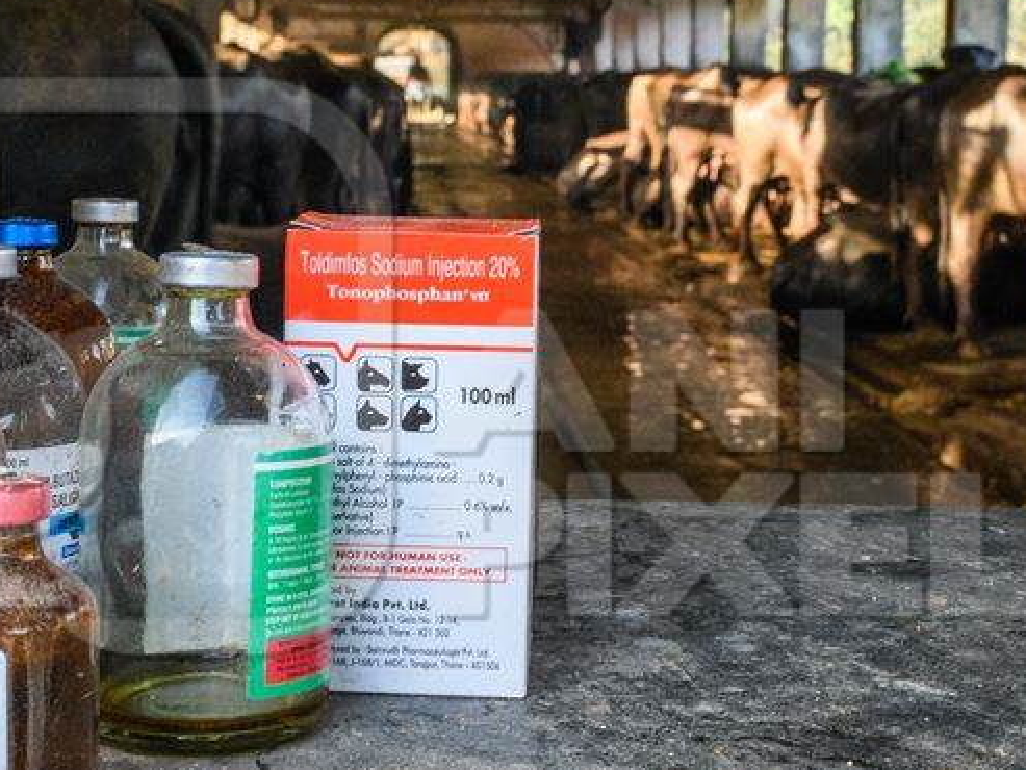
To grasp the clear glass bottle located at column 211, row 523, the gripper must open about 52 millimeters.
Edge to edge, the red and white box located at column 423, row 440 spans 44 millimeters.
The overall length of the red and white box located at column 423, row 440 works out to 108 millimeters.
At full length, the clear glass bottle located at column 211, row 523 measures close to 109 millimeters.
